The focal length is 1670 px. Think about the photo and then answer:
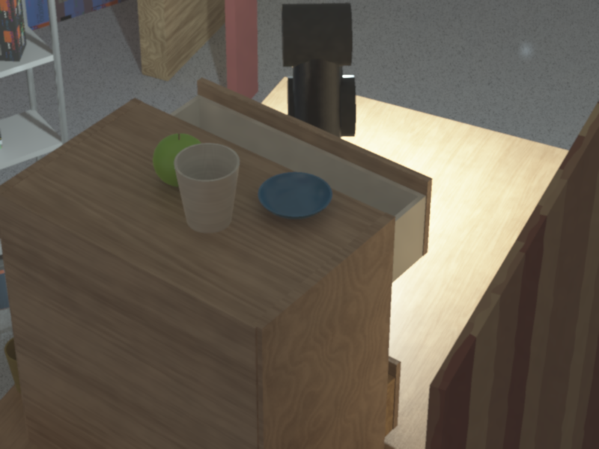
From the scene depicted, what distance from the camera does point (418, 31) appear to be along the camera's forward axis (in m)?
5.143

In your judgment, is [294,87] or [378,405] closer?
[378,405]

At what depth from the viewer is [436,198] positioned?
3139 millimetres

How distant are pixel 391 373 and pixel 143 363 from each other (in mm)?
438

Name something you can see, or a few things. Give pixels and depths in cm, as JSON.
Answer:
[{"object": "bowl", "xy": [295, 194], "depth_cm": 232.6}]

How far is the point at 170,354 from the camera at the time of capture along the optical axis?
7.418 feet

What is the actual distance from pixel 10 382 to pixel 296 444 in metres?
1.721

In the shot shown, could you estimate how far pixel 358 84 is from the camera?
16.109ft

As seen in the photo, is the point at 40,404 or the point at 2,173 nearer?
the point at 40,404

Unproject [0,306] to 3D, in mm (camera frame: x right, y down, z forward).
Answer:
(-728, 200, 4072)

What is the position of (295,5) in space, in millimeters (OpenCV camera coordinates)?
(-7, -358, 2738)

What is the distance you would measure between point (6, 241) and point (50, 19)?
4.389ft

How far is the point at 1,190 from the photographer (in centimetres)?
233.8

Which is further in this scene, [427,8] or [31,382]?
[427,8]

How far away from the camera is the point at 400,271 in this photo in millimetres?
2433

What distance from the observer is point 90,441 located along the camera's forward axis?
251.4cm

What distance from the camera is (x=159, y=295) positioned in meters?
2.208

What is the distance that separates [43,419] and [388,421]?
20.96 inches
